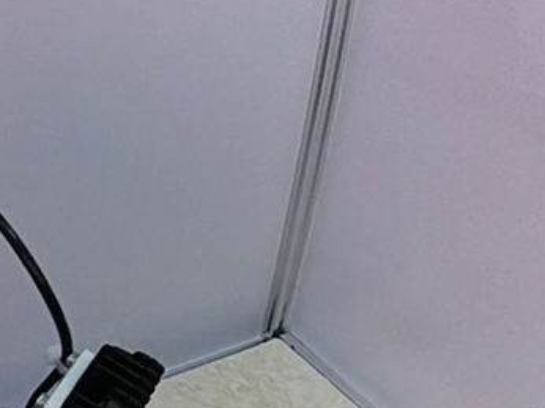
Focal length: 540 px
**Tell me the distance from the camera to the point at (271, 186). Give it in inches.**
roughly 33.1 inches

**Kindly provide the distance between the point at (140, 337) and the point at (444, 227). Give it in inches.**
roughly 18.6 inches

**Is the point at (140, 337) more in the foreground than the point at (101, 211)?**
nope

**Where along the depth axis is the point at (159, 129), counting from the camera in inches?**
roughly 26.1 inches

